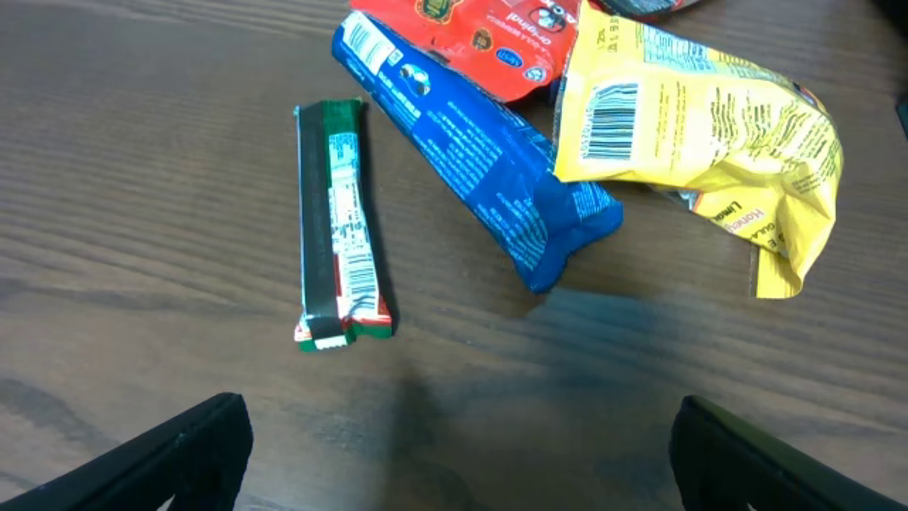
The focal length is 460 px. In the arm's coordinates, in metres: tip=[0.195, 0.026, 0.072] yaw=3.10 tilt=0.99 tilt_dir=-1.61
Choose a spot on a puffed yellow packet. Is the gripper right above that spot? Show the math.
Puffed yellow packet: pixel (683, 119)
Spot straight below the gripper: (454, 467)
Error right in the picture ≈ 0.088 m
Error up in the picture ≈ 0.117 m
Picture right, in the arm's axes = (cos(yaw), sin(yaw)) = (cos(3.10), sin(3.10)) = (-0.999, 0.042)
Picture up, in the arm's axes = (-sin(yaw), cos(yaw)) = (-0.042, -0.999)
Move = error right × picture right + error up × picture up = 0.088 × (-0.999, 0.042) + 0.117 × (-0.042, -0.999) = (-0.093, -0.113) m
New position = tip + move = (0.195, 0.026) + (-0.093, -0.113) = (0.102, -0.087) m
Distance to move = √((-0.093)² + (-0.113)²) = 0.146 m
Lined up (within 0.02 m)? 0.146 ≥ 0.02, so no
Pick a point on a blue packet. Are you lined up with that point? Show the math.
Blue packet: pixel (544, 215)
Spot straight below the gripper: (454, 467)
Error right in the picture ≈ 0.035 m
Error up in the picture ≈ 0.090 m
Picture right, in the arm's axes = (cos(yaw), sin(yaw)) = (cos(3.10), sin(3.10)) = (-0.999, 0.042)
Picture up, in the arm's axes = (-sin(yaw), cos(yaw)) = (-0.042, -0.999)
Move = error right × picture right + error up × picture up = 0.035 × (-0.999, 0.042) + 0.090 × (-0.042, -0.999) = (-0.039, -0.088) m
New position = tip + move = (0.195, 0.026) + (-0.039, -0.088) = (0.156, -0.062) m
Distance to move = √((-0.039)² + (-0.088)²) = 0.096 m
Lined up (within 0.02 m)? 0.096 ≥ 0.02, so no
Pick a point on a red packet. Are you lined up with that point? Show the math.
Red packet: pixel (502, 40)
Spot straight below the gripper: (454, 467)
Error right in the picture ≈ 0.021 m
Error up in the picture ≈ 0.176 m
Picture right, in the arm's axes = (cos(yaw), sin(yaw)) = (cos(3.10), sin(3.10)) = (-0.999, 0.042)
Picture up, in the arm's axes = (-sin(yaw), cos(yaw)) = (-0.042, -0.999)
Move = error right × picture right + error up × picture up = 0.021 × (-0.999, 0.042) + 0.176 × (-0.042, -0.999) = (-0.028, -0.175) m
New position = tip + move = (0.195, 0.026) + (-0.028, -0.175) = (0.167, -0.149) m
Distance to move = √((-0.028)² + (-0.175)²) = 0.177 m
Lined up (within 0.02 m)? 0.177 ≥ 0.02, so no
